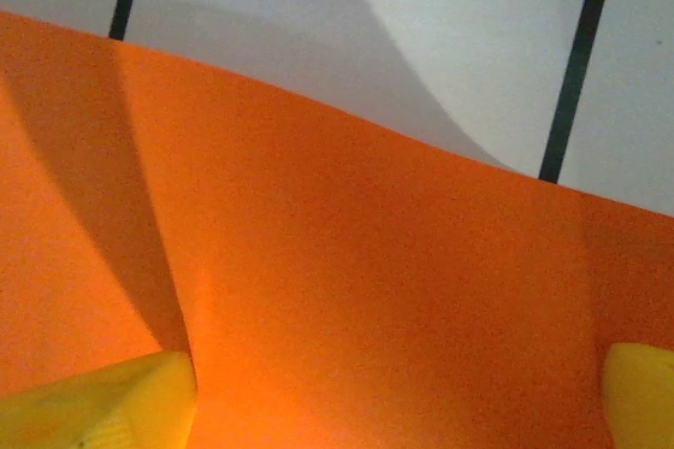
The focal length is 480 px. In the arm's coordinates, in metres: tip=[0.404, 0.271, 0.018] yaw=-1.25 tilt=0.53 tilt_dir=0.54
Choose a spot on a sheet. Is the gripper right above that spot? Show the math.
Sheet: pixel (385, 290)
Where the gripper would land: (397, 367)
Error right in the picture ≈ -0.002 m
Error up in the picture ≈ 0.016 m
Picture right, in the arm's axes = (cos(yaw), sin(yaw)) = (cos(-1.25), sin(-1.25)) = (0.315, -0.949)
Picture up, in the arm's axes = (-sin(yaw), cos(yaw)) = (0.949, 0.315)
Move = error right · picture right + error up · picture up = -0.002 · (0.315, -0.949) + 0.016 · (0.949, 0.315) = (0.015, 0.007) m
Goal = tip + move = (0.404, 0.271) + (0.015, 0.007) = (0.419, 0.278) m
Length of the move = √(0.015² + 0.007²) = 0.017 m
Lined up (within 0.02 m)? 0.017 < 0.02, so yes
